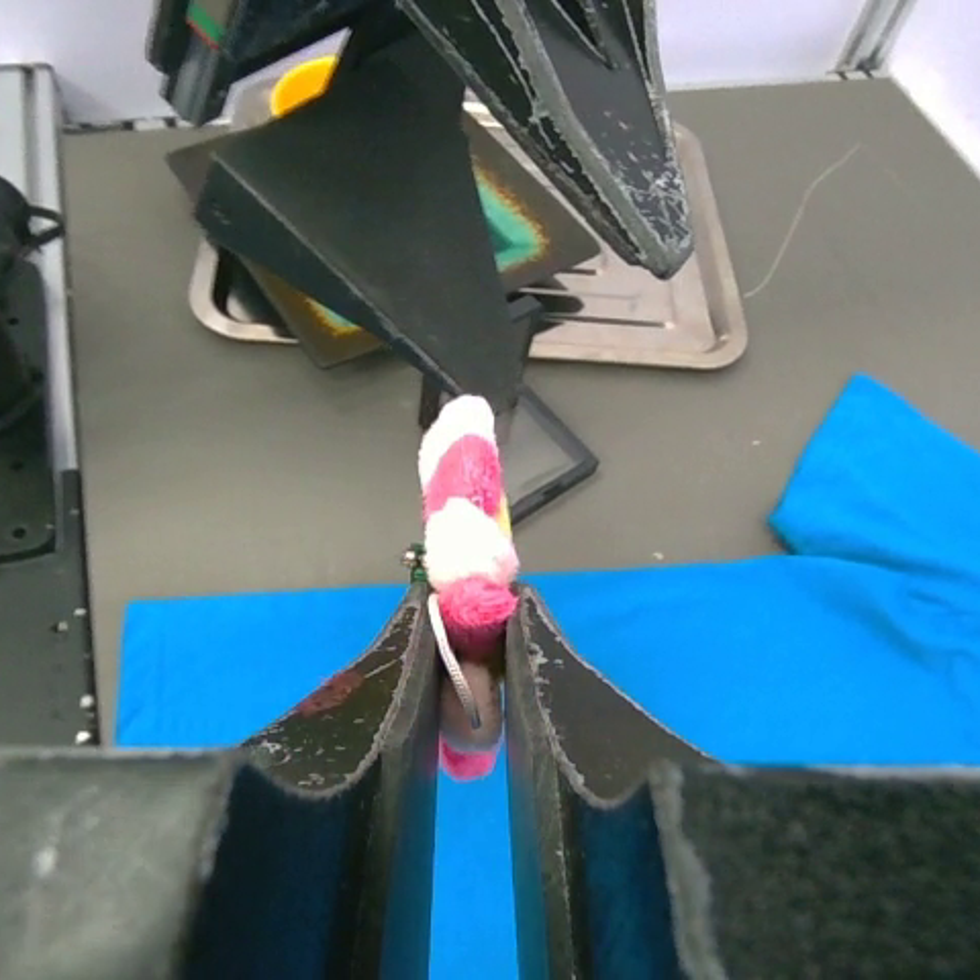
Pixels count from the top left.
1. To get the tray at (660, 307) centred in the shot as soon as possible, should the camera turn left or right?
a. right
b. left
a
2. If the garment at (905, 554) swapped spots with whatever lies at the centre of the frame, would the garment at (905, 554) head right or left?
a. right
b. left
b
